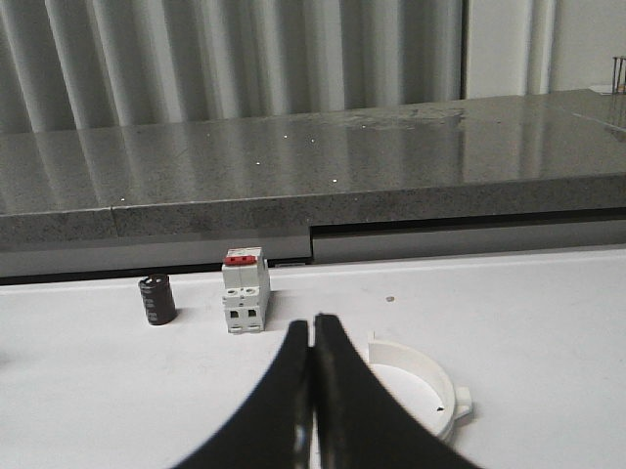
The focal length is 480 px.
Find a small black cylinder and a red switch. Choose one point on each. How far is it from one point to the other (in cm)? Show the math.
Small black cylinder: at (155, 288), depth ≈ 49.4 cm
Red switch: at (233, 259), depth ≈ 47.2 cm
Offset in the image plane ≈ 8.9 cm
Depth offset = 49.4 − 47.2 = 2.2 cm
Straight-line distance = √(offset in the image plane² + depth offset²) = √(8.9² + 2.2²) = 9.2 cm
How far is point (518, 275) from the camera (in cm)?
54.0
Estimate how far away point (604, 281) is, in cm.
51.2
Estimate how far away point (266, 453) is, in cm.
6.3
